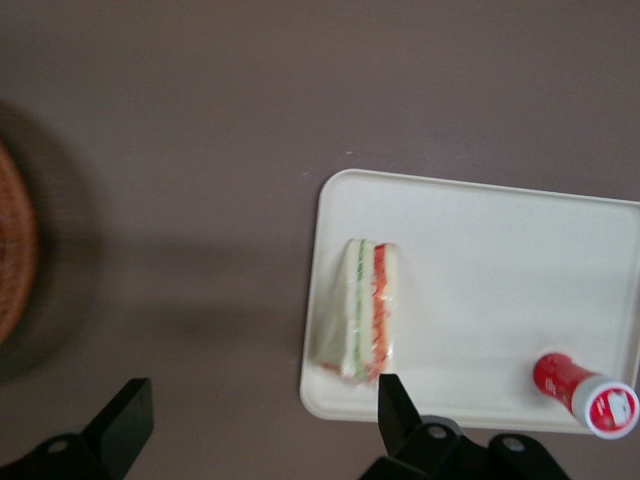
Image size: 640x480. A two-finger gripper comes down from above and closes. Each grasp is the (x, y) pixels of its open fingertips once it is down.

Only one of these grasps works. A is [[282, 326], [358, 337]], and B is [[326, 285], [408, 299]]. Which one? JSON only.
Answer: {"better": "B", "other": "finger_hits_object"}

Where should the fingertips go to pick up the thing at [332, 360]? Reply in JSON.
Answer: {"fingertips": [[324, 320], [404, 337]]}

